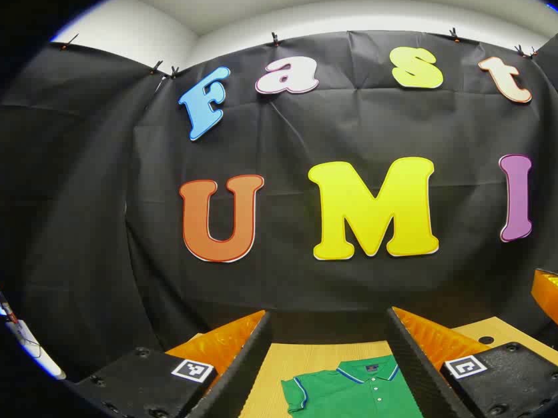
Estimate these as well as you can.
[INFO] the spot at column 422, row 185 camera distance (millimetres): 473
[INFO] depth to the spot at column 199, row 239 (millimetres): 635
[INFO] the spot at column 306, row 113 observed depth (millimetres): 585
